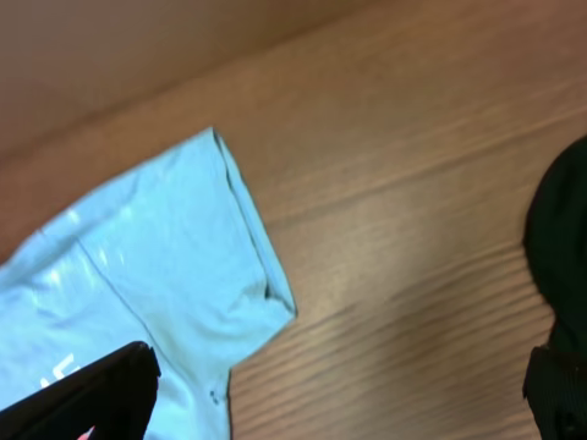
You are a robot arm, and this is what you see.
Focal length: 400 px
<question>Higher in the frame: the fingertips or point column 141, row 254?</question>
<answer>In the frame, point column 141, row 254 appears higher than the fingertips.</answer>
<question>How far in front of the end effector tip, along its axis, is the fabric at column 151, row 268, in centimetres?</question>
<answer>It's 23.1 cm.</answer>
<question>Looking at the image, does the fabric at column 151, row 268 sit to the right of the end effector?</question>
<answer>no</answer>
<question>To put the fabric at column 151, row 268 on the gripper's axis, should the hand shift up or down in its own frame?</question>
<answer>It's down in the gripper's frame.</answer>
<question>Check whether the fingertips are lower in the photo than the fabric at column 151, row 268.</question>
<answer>Yes.</answer>
